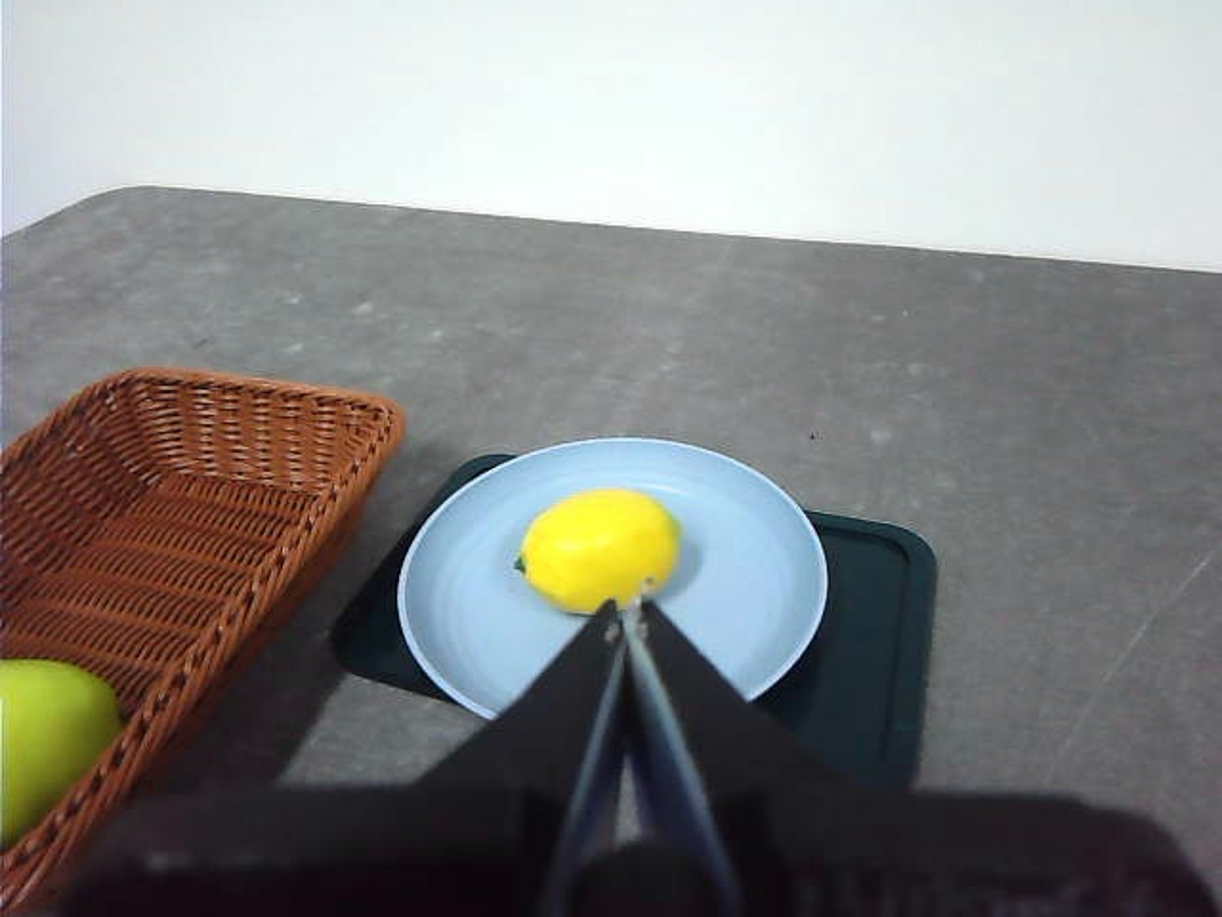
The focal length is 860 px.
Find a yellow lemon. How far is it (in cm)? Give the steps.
Position in the image: (598, 545)
Endpoints: (522, 569), (680, 530)
Span in the image = sqrt((680 - 522)^2 + (569 - 530)^2) = 163 px
Physical span ≈ 7.4 cm
Distance from the camera = focal length * physical span / span in the image = 860 * 7.4 / 163 = 39.0 cm
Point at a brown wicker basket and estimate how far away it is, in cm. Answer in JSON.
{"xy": [172, 514], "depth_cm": 47.6}
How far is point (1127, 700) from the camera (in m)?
0.367
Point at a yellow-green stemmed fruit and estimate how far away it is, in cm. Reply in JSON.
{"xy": [44, 744], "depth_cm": 29.7}
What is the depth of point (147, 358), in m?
0.636
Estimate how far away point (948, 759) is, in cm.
34.9
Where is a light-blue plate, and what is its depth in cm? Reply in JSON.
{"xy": [766, 553], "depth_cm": 42.5}
